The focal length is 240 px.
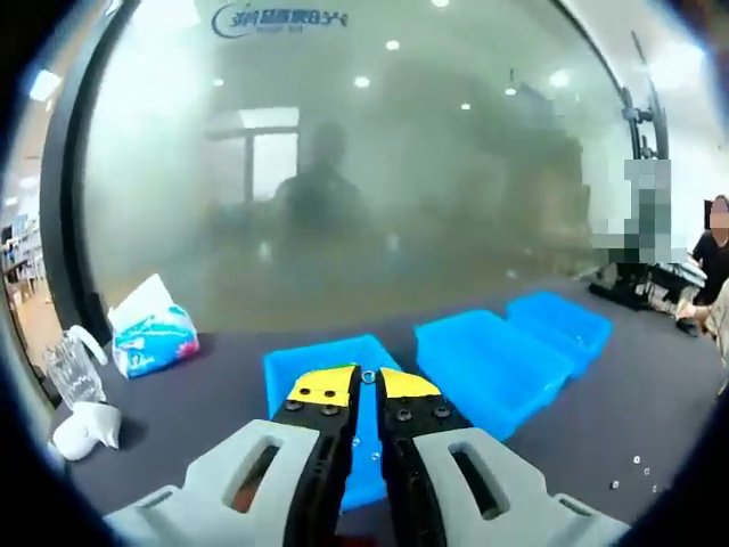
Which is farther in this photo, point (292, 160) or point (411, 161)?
point (411, 161)

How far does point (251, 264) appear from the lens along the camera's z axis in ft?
1.074

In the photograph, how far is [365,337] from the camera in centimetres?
25.2

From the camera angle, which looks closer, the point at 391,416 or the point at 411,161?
the point at 391,416

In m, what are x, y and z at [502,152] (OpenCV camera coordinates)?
(0.280, -0.240, 0.425)

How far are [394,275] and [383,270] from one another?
0.077 feet

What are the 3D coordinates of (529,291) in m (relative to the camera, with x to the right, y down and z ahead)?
(0.383, 0.066, 0.501)

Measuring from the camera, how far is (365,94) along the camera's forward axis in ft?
1.018

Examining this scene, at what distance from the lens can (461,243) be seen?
446 mm

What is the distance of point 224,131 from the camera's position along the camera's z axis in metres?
0.259

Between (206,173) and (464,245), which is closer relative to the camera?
(206,173)

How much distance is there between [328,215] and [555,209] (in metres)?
0.624

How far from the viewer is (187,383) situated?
0.203 metres

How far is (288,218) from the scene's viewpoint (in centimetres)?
33.0

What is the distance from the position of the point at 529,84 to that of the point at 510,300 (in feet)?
1.863

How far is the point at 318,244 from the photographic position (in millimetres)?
355

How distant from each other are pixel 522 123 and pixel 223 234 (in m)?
0.657
